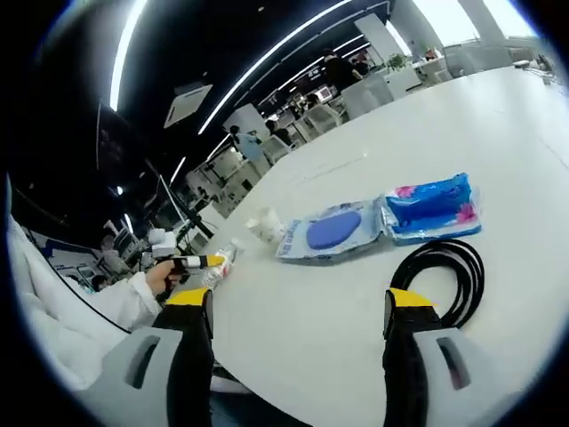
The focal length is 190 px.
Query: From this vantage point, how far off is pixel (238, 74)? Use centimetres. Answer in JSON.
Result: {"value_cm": 337.0}
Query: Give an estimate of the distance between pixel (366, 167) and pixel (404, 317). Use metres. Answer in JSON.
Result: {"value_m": 0.419}
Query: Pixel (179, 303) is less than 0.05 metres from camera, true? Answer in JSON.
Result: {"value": false}
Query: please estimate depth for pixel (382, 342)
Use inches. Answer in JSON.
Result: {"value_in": 5.3}
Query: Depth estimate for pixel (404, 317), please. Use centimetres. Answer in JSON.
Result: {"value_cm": 6.8}
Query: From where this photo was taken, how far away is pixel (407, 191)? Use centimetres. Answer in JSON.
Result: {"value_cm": 26.6}
